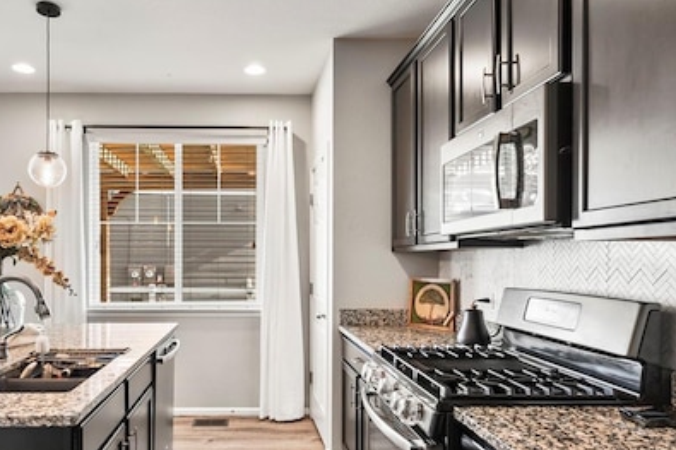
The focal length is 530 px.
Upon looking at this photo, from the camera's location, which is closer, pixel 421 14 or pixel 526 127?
pixel 526 127

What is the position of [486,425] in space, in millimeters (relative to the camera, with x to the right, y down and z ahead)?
(354, 488, 1321)

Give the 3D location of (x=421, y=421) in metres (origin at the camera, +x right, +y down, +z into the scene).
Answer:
(0.24, 0.58, 1.56)

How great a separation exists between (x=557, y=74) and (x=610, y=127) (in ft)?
1.00

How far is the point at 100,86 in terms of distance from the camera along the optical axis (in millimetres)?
4202

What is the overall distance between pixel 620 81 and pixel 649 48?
11cm

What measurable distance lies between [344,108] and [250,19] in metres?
0.80

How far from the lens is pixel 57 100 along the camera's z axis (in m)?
4.32

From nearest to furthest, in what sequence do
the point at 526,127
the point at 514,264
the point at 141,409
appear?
the point at 526,127
the point at 141,409
the point at 514,264

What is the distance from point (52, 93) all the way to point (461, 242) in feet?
11.9

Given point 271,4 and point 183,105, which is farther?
point 183,105

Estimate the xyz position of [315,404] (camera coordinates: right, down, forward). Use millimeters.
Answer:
(-178, 1403, 4065)

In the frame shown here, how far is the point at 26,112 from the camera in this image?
4.28 m

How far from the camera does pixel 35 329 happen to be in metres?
2.74

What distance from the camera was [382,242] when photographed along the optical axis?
353 cm

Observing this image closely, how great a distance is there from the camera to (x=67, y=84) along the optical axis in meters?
4.14

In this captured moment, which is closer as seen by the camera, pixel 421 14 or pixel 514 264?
pixel 514 264

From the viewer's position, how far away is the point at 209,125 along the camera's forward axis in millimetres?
4508

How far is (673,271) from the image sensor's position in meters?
1.72

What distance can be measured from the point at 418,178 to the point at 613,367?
1533 millimetres

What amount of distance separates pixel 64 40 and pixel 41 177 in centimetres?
90

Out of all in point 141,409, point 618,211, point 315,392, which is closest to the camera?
point 618,211

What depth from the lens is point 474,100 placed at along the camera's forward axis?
2.35m
